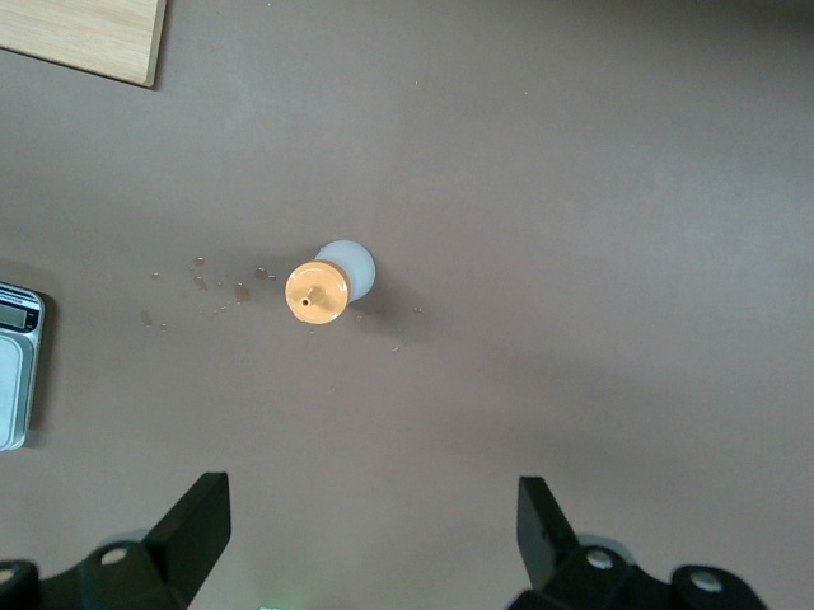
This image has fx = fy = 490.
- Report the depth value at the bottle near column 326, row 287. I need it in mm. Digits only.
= 410
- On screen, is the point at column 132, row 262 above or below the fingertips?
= above
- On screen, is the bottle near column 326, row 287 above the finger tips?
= yes
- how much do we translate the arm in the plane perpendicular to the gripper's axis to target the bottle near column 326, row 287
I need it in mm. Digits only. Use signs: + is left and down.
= [+57, -47]
